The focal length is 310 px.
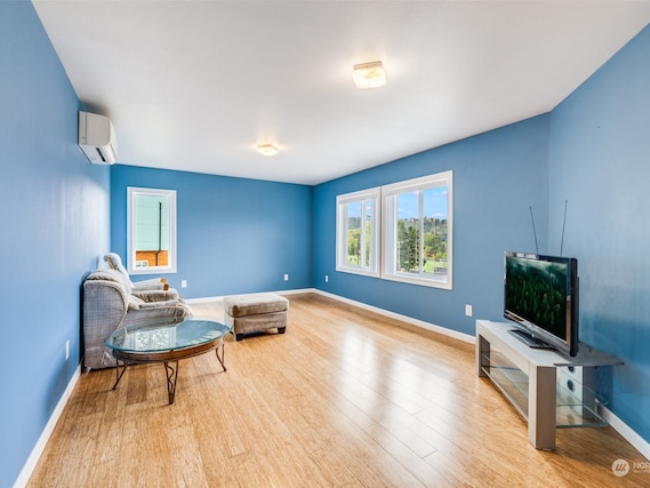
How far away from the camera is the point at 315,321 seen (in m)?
4.52

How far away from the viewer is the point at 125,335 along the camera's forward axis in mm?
2545

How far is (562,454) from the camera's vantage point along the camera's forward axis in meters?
1.72

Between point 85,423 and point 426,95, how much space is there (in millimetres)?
3494

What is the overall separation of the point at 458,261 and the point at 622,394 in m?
2.00

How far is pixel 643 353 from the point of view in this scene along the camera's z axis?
5.74 feet

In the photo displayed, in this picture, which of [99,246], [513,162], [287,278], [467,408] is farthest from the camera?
[287,278]

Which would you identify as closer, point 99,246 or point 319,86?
point 319,86

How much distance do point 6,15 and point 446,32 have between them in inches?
86.3

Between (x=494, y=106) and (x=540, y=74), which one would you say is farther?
(x=494, y=106)

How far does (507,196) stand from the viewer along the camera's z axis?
127 inches

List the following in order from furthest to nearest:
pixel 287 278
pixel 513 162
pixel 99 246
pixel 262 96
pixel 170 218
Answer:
pixel 287 278 → pixel 170 218 → pixel 99 246 → pixel 513 162 → pixel 262 96

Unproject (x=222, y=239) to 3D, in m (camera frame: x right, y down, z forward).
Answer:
(-1.99, -0.09, 6.01)

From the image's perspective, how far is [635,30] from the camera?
5.83 feet

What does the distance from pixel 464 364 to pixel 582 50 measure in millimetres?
2639

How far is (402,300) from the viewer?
4539mm

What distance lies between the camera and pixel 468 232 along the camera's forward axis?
3630mm

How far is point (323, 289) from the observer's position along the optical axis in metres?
6.62

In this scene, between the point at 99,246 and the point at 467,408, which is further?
the point at 99,246

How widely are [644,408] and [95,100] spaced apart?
4603 mm

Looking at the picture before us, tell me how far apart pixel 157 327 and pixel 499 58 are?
136 inches

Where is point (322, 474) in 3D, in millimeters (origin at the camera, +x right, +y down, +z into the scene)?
(-10, 1182, 1577)

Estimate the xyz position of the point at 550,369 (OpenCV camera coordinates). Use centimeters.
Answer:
(132, 74, 178)
